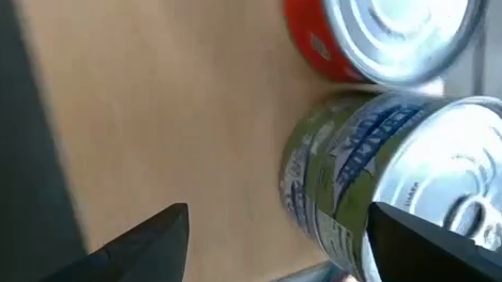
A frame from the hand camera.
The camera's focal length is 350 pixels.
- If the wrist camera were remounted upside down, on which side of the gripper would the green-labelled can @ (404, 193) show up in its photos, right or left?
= left
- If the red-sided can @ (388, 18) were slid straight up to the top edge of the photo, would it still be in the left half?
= no
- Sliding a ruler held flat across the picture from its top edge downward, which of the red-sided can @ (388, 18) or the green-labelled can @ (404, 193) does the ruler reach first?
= the red-sided can
